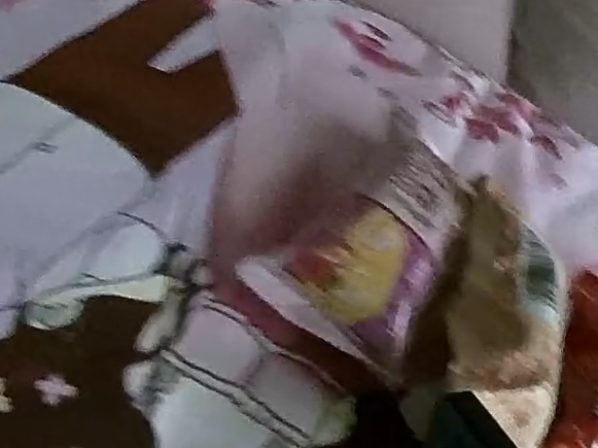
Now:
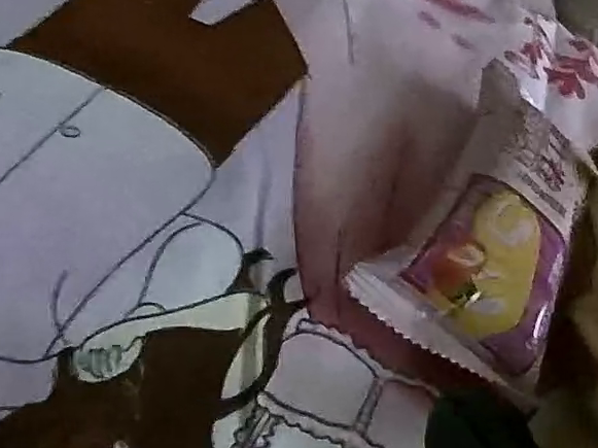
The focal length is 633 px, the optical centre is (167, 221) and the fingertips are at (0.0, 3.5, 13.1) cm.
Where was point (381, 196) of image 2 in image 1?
[286, 210]
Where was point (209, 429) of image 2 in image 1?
[123, 373]
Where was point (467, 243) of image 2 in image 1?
[336, 245]
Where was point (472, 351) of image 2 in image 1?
[345, 335]
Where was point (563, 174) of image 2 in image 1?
[438, 198]
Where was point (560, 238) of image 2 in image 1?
[426, 248]
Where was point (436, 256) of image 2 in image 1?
[310, 254]
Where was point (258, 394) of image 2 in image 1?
[166, 351]
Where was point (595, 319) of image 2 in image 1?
[459, 317]
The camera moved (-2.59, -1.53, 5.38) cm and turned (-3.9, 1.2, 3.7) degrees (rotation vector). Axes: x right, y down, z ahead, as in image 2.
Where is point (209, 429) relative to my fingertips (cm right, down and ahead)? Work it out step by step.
Same point in image 1: (123, 373)
Lens distortion: small
Without the rotation = (123, 373) rotated by (3.9, -1.2, -3.7) degrees = (119, 331)
Shift in y = 331 - 429 = -98 px
Pixels from centre = 331 - 221 = 110 px
Depth = (focal length × move down - pixels from centre × move ahead) / shift = (633 × (-1.53) - 110 × 5.38) / (-98) = (-968.49 - 591.8) / (-98) = -1560.29 / (-98) = 15.9 cm
Right of the camera ≈ 1.1 cm
Down from the camera ≈ 5.5 cm
Offset = (right, down, depth) - fingertips = (1.1, 5.5, 15.9) - (0.0, 3.5, 13.1) = (1.1, 2.0, 2.8) cm
If I closed now, would that point be between the fingertips? no
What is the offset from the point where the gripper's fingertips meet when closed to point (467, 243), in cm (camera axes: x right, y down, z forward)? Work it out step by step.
Same point in image 1: (336, 245)
Lens distortion: too large to triangulate
Depth ≈ 15.2 cm
Right of the camera ≈ 7.8 cm
Down from the camera ≈ 0.6 cm
Offset = (right, down, depth) - fingertips = (7.8, 0.6, 15.2) - (0.0, 3.5, 13.1) = (7.8, -2.9, 2.1) cm
If I closed now, would that point be between the fingertips? no
